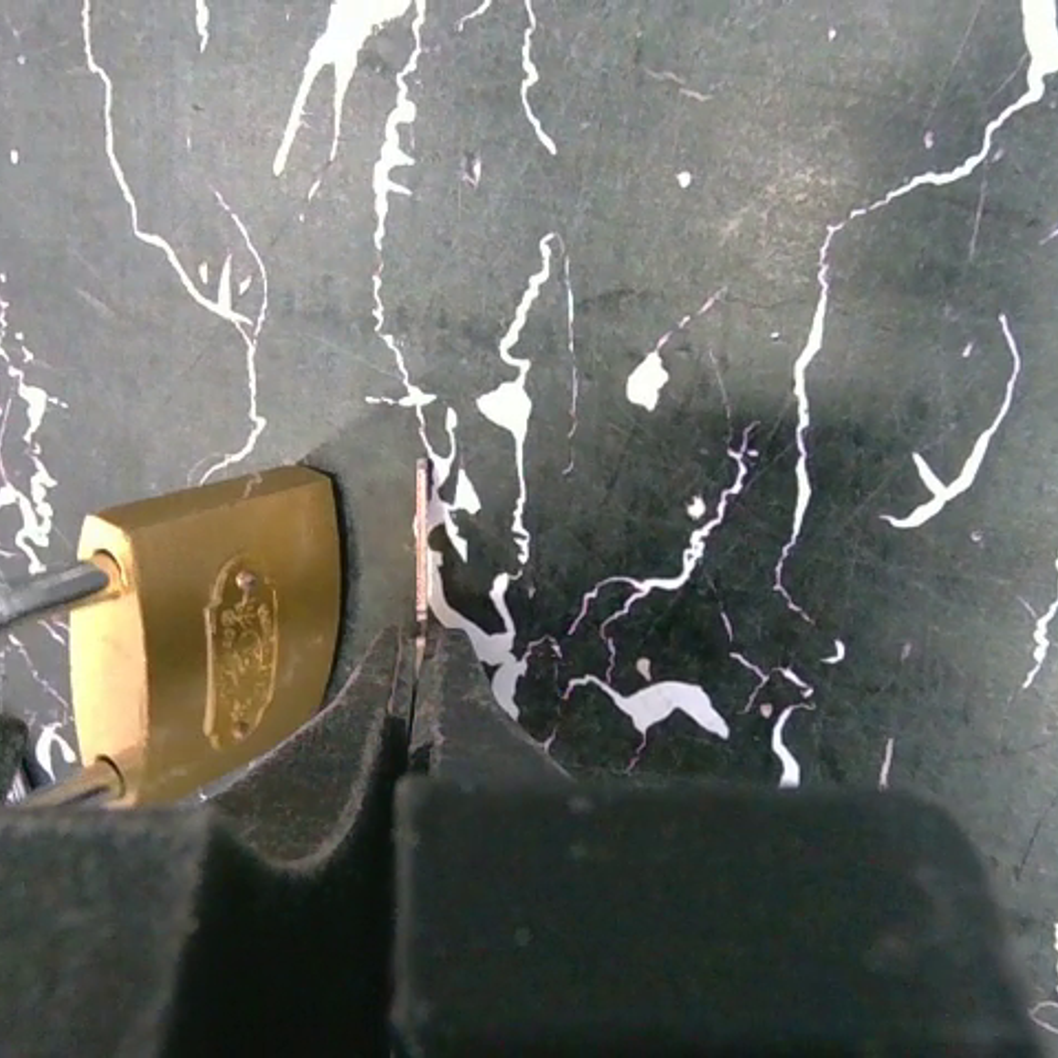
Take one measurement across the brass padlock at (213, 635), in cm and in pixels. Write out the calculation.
Real size ≈ 4.3 cm
Endpoints: (70, 661), (341, 613)
Size in the image = √((341 - 70)² + (661 - 613)²) = 275 px
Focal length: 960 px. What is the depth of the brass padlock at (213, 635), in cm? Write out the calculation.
Distance from the camera = focal length · real size / size in the image = 960 · 4.3 / 275 = 15.0 cm
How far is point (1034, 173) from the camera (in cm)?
10.4
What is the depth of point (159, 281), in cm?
16.0
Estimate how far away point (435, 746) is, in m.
0.095
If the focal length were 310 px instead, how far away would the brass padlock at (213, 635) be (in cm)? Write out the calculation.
Distance from the camera = focal length · real size / size in the image = 310 · 4.3 / 275 = 4.8 cm
